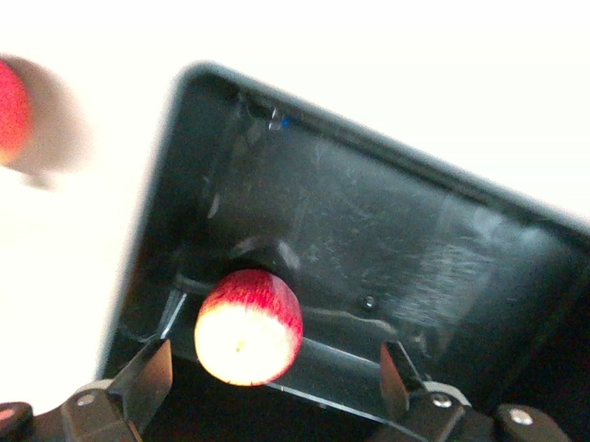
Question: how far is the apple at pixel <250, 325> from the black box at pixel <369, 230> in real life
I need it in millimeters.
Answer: 113 mm or so.

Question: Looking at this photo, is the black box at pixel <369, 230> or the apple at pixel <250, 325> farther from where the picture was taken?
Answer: It's the black box.

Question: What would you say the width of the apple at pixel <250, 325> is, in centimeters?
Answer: About 7.1 cm across.

